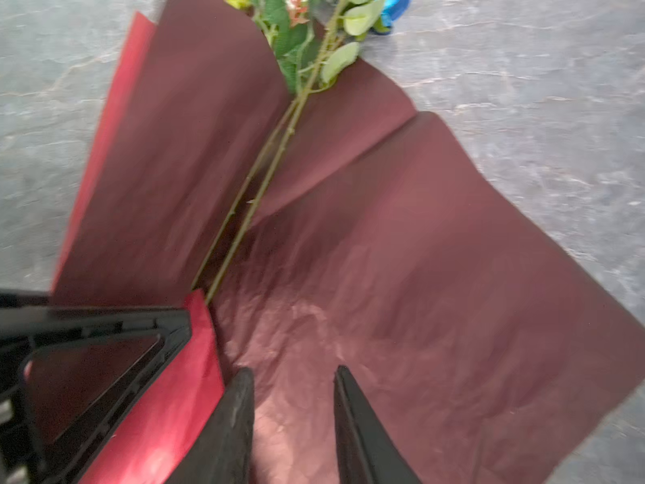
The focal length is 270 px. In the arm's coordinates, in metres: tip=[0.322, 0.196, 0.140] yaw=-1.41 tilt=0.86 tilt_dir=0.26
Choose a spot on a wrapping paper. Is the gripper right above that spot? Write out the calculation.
Wrapping paper: at (436, 301)
Where the gripper would land: (310, 366)
Gap right in the picture ≈ 0.103 m
Gap up in the picture ≈ 0.043 m
Picture right, in the arm's axes = (cos(yaw), sin(yaw)) = (cos(-1.41), sin(-1.41)) = (0.160, -0.987)
Picture up, in the arm's axes = (-sin(yaw), cos(yaw)) = (0.987, 0.160)
Move = gap right * picture right + gap up * picture up = 0.103 * (0.160, -0.987) + 0.043 * (0.987, 0.160) = (0.059, -0.095) m
New position = tip + move = (0.322, 0.196) + (0.059, -0.095) = (0.381, 0.101) m
Distance to move = sqrt(0.059^2 + (-0.095)^2) = 0.112 m
Lined up (within 0.02 m)? 0.112 >= 0.02, so no
